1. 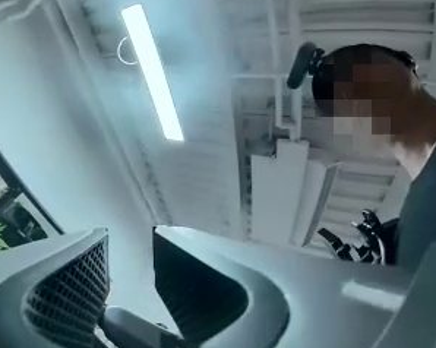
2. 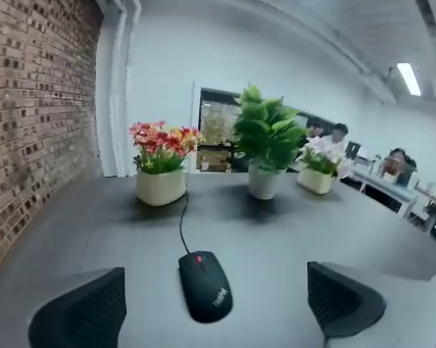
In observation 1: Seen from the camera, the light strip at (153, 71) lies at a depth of 5 ft.
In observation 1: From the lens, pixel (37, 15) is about 5 ft away.
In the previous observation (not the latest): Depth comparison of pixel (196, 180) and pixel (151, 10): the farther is pixel (196, 180).
